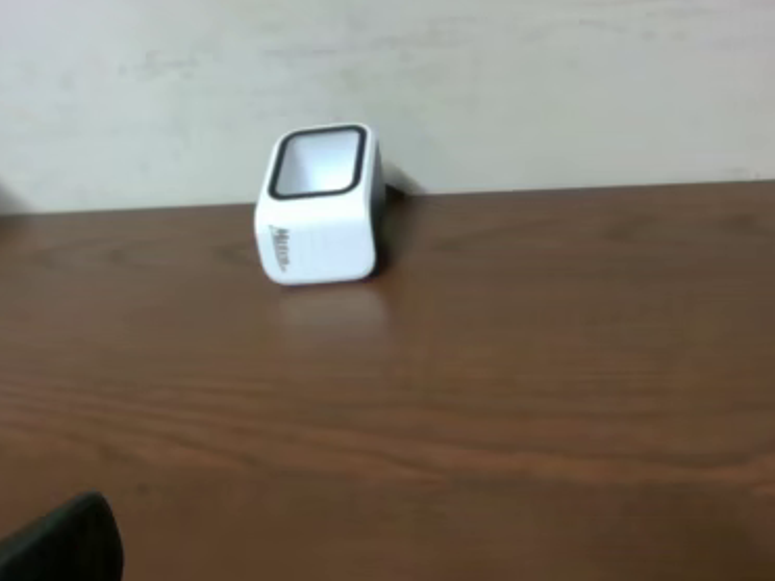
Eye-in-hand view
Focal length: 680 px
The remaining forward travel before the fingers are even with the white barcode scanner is 41.4 cm.
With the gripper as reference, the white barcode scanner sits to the left.
